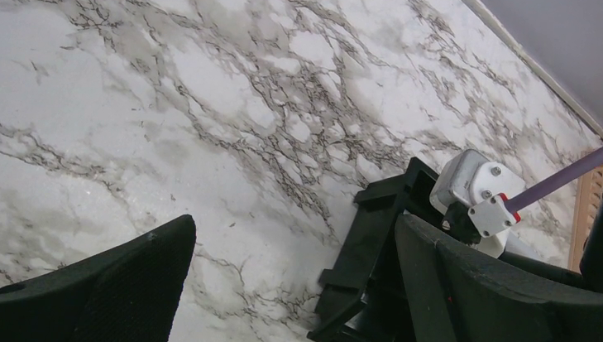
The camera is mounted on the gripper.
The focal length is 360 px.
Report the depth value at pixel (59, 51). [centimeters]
About 28.6 centimeters

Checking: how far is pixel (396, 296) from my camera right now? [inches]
About 11.4 inches

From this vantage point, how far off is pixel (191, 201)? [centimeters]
About 30.8 centimeters

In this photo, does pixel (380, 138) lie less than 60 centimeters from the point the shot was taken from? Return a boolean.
True

